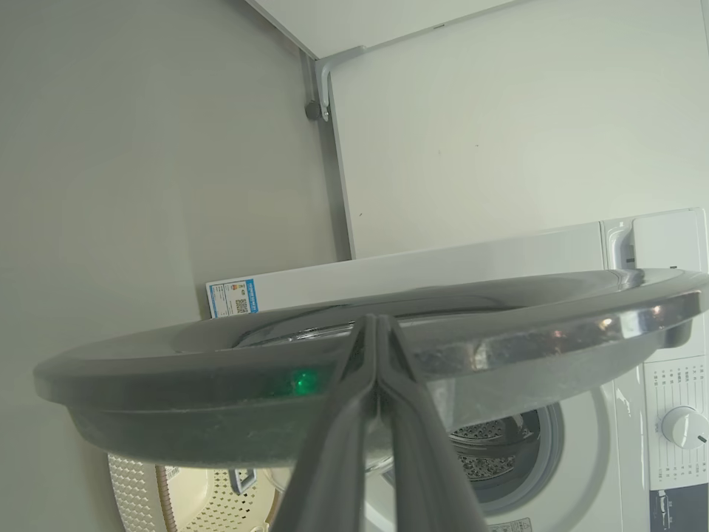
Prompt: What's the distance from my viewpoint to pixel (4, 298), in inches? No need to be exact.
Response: 17

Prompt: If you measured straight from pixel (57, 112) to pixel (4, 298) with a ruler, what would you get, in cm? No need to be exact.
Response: 30

